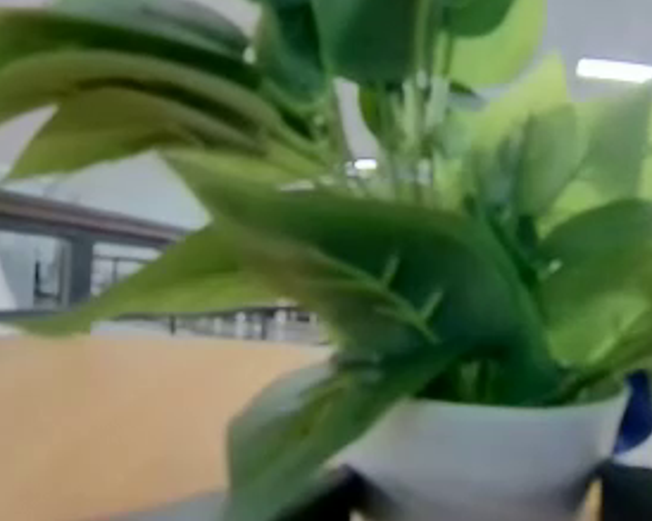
(1) How much extra depth does the spot at [505, 334] have over the spot at [634, 505]?
A) 1.9 centimetres
B) 3.7 centimetres
C) 7.1 centimetres
Solution: B)
(2) Quick sanity check: the spot at [598, 469] more than 20 centimetres out from the camera?
A) No
B) Yes
Solution: A)
(3) Give me the range from the camera to the spot at [505, 481].
A) 12.6 centimetres
B) 6.7 centimetres
C) 3.6 centimetres
Solution: B)
(4) quick check: the spot at [360, 422] or the spot at [284, 101] closer to cam?
A) the spot at [284, 101]
B) the spot at [360, 422]
Solution: B)
(5) Please report the distance between the lens and the spot at [503, 343].
A) 8.2 centimetres
B) 14.6 centimetres
Solution: A)
(6) Straight-line distance, the spot at [284, 101] to the spot at [360, 422]?
A) 15.9 centimetres
B) 24.6 centimetres
C) 6.7 centimetres
D) 10.3 centimetres
Solution: C)
